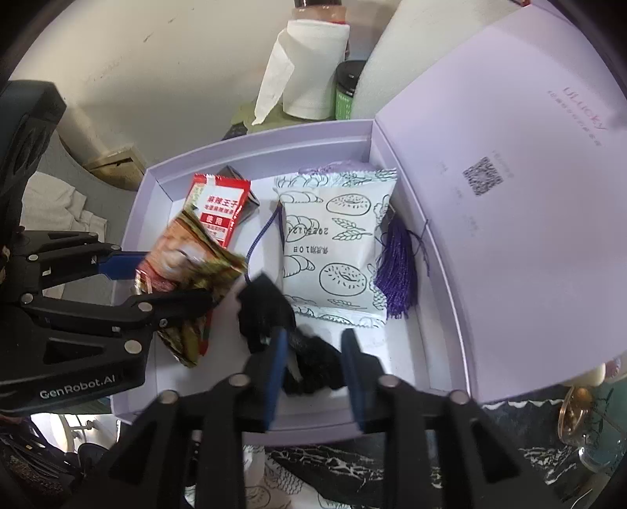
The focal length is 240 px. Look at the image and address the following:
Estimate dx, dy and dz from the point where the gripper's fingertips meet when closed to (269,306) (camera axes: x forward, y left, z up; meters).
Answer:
(0.024, 0.031, 0.010)

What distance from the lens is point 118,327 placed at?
0.304 feet

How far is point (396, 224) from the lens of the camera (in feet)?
0.56

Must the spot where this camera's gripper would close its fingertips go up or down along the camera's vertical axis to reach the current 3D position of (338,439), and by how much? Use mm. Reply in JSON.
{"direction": "down", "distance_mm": 67}

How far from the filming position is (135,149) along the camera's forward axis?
1.505 feet

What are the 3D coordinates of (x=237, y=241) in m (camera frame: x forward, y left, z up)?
(0.204, 0.068, 0.021)

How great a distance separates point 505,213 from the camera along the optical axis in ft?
0.30

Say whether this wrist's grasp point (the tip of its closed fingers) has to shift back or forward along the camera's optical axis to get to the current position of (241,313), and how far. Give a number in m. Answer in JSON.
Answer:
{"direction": "forward", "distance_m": 0.032}

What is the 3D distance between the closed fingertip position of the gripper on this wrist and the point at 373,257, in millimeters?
62

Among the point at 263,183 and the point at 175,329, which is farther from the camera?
the point at 263,183

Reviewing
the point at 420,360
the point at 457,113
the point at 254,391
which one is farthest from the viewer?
the point at 420,360

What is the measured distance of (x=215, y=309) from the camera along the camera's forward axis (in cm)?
18.4

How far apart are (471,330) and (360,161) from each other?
0.18 meters

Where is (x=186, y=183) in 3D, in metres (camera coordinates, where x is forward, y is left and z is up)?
(0.215, 0.134, 0.086)

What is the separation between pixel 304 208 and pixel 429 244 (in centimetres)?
8.6

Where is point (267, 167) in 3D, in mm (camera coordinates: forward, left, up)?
(218, 46, 96)

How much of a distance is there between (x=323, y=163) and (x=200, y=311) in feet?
0.57

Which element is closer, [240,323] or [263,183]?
[240,323]

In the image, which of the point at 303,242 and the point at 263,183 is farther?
the point at 263,183

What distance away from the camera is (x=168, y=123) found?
0.41m

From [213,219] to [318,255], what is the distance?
0.09m

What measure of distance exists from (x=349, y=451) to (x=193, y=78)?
60.2cm

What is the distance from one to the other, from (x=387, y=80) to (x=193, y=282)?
235 mm

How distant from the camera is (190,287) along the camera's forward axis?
0.14m

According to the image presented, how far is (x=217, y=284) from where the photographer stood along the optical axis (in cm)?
14.8

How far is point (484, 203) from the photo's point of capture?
0.340 ft

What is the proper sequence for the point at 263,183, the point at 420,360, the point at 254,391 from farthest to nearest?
the point at 263,183 > the point at 420,360 > the point at 254,391
